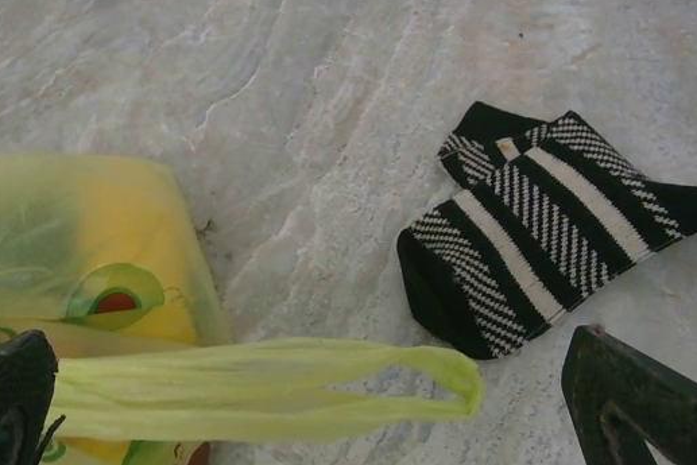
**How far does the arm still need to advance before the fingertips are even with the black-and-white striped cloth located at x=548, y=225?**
15.2 cm

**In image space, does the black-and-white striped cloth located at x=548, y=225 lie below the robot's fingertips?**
no

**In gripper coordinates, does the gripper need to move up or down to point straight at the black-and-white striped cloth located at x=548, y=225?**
down

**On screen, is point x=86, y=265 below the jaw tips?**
no

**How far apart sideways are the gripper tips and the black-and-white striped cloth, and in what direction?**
12.0 cm right

